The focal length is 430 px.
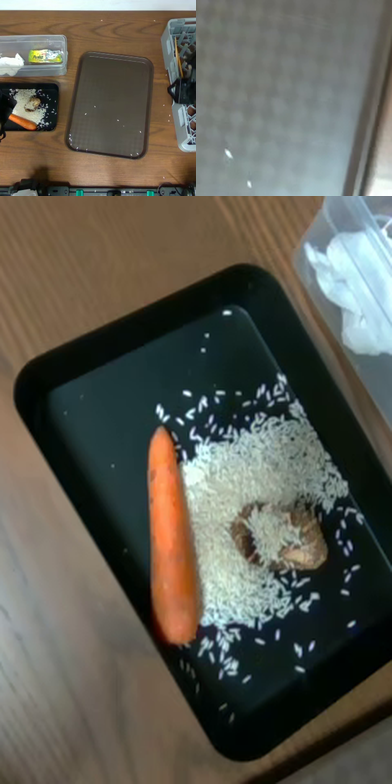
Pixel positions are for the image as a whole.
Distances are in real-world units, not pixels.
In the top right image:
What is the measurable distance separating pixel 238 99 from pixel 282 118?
0.042m

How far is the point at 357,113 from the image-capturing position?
32.3 centimetres

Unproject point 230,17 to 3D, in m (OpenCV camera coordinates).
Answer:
(-0.052, -0.067, 0.361)

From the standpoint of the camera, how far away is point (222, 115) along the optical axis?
365mm

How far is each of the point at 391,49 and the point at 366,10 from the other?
0.117ft

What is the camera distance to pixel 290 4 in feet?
1.119

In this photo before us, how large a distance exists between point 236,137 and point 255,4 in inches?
4.36

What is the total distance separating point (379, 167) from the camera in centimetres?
31.9

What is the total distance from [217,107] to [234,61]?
0.042 m

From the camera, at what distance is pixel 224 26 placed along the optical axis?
1.192 feet

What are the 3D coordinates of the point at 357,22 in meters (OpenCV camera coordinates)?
(0.048, -0.057, 0.321)

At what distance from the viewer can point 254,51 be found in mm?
353

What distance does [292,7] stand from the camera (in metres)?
0.340

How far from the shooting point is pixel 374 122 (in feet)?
1.041
